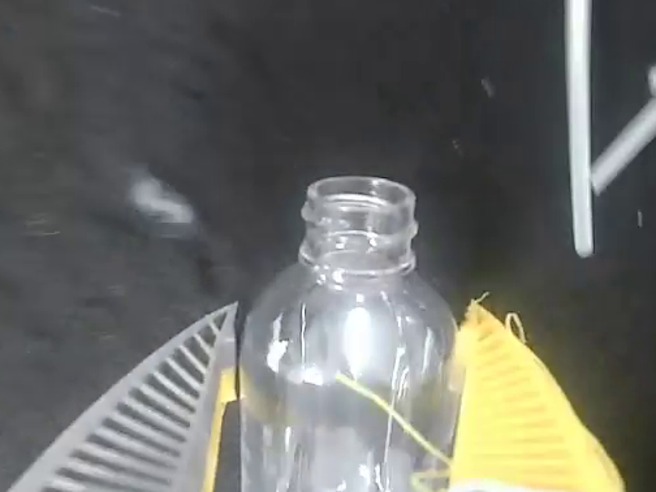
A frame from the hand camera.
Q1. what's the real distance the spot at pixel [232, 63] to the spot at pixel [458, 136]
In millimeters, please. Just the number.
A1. 52

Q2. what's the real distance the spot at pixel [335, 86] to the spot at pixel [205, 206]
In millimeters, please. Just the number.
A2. 41

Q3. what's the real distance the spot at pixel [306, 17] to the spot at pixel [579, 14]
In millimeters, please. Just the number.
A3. 55

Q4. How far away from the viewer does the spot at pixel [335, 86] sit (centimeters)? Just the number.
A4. 12.8

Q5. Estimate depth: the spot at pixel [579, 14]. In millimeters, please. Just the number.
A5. 119

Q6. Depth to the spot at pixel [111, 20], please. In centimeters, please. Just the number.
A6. 12.7

